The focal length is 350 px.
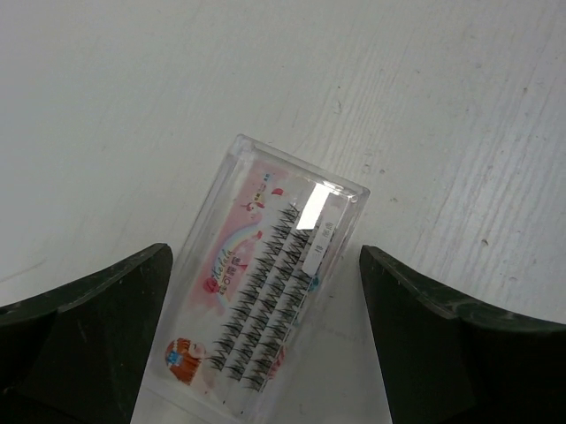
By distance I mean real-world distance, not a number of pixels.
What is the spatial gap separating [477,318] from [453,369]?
0.012 metres

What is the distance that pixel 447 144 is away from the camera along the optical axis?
6.16 inches

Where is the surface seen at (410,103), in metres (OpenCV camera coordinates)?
(0.062, -0.052, 0.160)

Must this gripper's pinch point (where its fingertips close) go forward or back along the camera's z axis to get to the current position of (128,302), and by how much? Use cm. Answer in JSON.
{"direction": "back", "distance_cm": 3.8}

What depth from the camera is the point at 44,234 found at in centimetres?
17.1

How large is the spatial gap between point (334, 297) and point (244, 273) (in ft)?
0.137

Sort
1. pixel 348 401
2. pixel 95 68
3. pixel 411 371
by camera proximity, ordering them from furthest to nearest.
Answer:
pixel 95 68
pixel 348 401
pixel 411 371

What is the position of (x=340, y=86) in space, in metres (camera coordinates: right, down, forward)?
(0.031, -0.061, 0.164)

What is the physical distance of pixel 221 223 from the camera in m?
0.162

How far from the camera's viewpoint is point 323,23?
0.169 m

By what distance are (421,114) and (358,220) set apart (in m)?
0.057

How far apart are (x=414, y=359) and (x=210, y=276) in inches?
3.80

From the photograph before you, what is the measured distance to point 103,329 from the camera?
3.75 inches

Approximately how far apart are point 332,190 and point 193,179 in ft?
0.217

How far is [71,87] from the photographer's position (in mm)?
178

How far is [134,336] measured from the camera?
4.55 inches

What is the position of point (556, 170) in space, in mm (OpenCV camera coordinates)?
(123, -20, 151)

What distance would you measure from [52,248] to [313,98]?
14.7cm

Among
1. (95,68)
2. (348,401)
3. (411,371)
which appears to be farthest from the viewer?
(95,68)

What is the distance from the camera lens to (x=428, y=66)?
161 mm

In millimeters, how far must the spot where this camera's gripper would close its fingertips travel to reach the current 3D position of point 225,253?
21

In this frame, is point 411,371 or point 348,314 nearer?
point 411,371

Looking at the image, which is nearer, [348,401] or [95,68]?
[348,401]

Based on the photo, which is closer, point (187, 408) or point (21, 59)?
point (187, 408)

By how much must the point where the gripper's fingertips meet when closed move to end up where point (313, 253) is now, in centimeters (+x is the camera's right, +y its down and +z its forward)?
(2.2, 0.0, 0.7)

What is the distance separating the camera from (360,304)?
15.2 centimetres

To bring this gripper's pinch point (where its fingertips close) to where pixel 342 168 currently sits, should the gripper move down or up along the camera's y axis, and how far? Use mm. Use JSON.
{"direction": "up", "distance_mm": 38}
